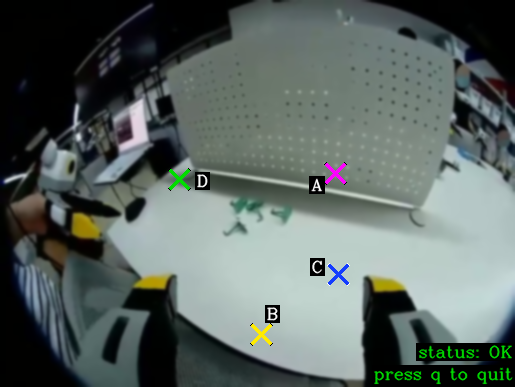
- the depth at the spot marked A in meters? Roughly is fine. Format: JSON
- {"value_m": 0.36}
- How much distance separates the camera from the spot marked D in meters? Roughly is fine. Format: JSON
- {"value_m": 0.55}
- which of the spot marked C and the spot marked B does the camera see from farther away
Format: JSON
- {"value": "spot marked C"}
